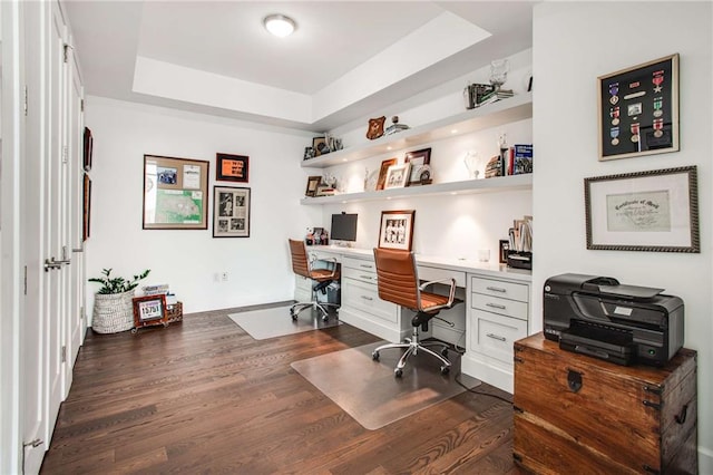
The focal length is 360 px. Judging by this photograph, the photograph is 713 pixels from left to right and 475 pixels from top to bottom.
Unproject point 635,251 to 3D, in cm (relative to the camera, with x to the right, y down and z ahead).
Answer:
(144, 7, 188)

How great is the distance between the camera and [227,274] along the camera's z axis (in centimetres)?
484

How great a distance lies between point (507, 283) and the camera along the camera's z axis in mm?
2555

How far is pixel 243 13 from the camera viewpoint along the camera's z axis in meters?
2.97

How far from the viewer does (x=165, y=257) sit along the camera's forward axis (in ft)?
14.5

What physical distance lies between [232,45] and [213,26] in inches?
13.6

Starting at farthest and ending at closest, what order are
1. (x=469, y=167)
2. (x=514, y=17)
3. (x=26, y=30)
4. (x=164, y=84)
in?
(x=164, y=84) > (x=469, y=167) > (x=514, y=17) > (x=26, y=30)

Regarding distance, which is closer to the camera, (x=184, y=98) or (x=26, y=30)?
(x=26, y=30)

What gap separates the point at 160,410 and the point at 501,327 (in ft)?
7.61

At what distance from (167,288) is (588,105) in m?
4.44

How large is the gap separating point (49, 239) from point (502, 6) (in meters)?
2.89

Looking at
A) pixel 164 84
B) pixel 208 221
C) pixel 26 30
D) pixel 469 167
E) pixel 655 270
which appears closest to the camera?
pixel 26 30

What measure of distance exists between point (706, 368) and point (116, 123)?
529 cm

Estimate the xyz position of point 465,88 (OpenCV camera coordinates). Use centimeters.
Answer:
(93, -128, 312)

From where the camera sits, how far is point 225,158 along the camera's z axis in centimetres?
475

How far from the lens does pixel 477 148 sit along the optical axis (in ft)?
10.9

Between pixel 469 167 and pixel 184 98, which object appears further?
pixel 184 98

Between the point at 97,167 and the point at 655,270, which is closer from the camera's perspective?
the point at 655,270

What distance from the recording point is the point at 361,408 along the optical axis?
2.28m

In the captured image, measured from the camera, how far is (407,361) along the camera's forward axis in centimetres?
305

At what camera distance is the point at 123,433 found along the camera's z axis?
6.56 feet

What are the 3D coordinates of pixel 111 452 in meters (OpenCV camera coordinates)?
(-1.24, 1.08, 1.84)

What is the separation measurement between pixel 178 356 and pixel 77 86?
94.5 inches
